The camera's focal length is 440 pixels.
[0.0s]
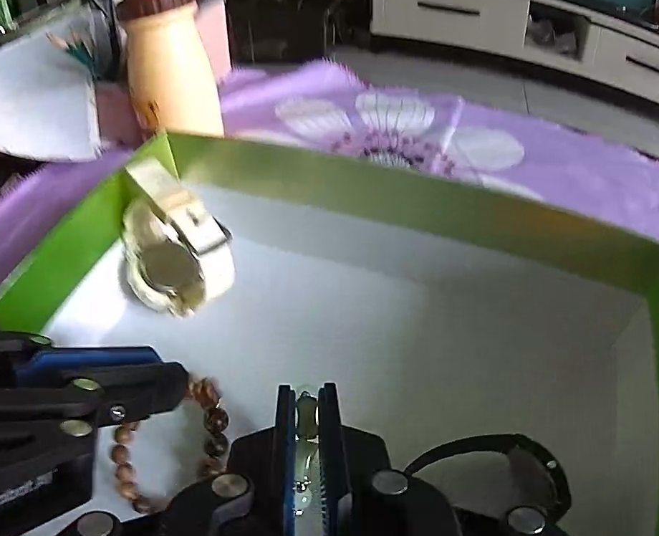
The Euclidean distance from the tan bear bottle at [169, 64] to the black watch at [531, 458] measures 12.7 inches.
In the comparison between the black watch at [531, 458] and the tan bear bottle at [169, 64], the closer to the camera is the black watch.
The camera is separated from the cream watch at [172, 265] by 8.7 inches.
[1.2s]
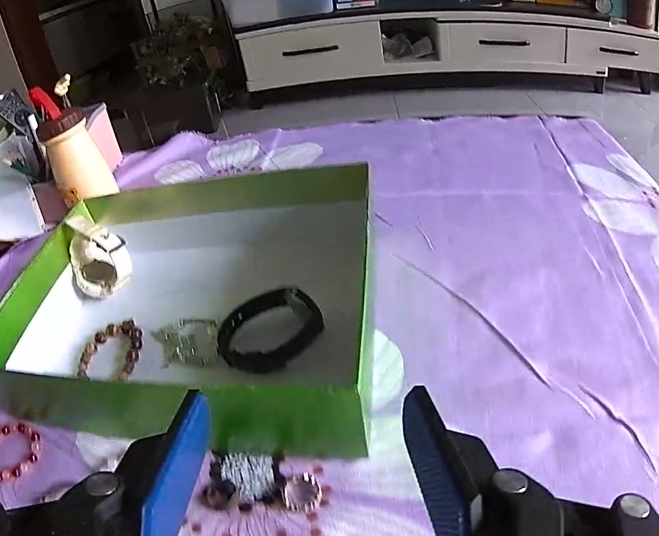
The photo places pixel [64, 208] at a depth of 19.0 inches.
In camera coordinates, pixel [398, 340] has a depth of 11.6 inches.
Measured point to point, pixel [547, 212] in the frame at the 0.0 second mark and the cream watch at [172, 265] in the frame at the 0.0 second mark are 7.3 inches apart.
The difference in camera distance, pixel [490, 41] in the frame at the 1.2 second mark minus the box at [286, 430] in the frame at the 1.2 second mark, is 55.1 inches.
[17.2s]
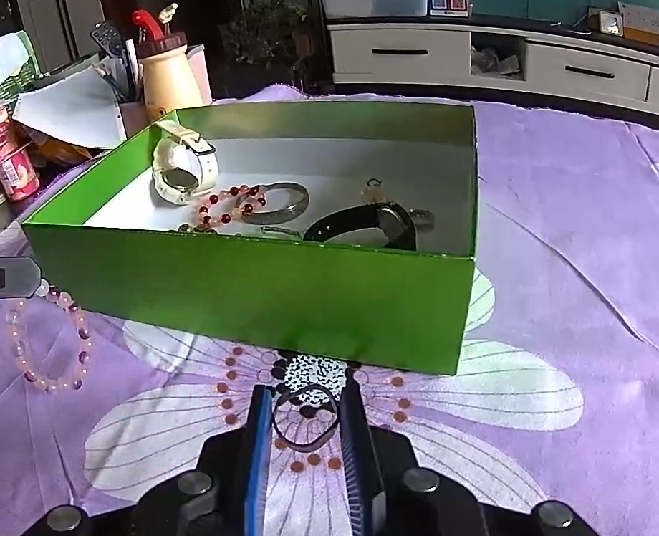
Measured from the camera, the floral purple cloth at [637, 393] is 7.3 inches away.
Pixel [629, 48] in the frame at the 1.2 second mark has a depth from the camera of 59.7 inches.
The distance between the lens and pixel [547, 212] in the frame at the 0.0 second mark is 7.0 inches.
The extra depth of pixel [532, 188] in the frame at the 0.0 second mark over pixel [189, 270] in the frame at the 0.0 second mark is 3.3 inches.
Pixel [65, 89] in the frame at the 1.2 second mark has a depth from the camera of 17.4 inches.
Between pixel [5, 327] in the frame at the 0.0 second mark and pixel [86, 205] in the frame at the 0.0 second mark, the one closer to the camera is pixel [5, 327] in the frame at the 0.0 second mark.
